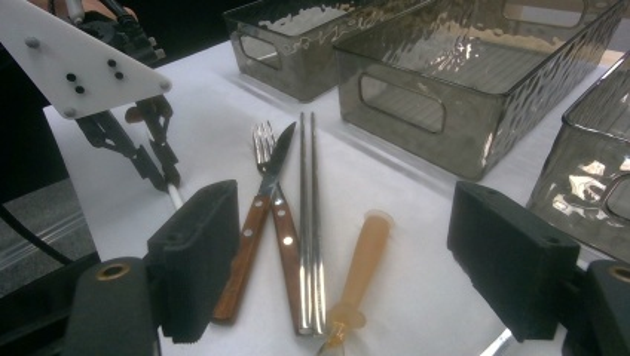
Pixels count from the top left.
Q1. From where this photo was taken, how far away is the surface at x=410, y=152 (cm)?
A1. About 28.0 cm.

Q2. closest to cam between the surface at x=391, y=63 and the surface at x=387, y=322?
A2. The surface at x=387, y=322.

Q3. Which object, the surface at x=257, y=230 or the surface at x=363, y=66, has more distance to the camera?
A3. The surface at x=363, y=66.

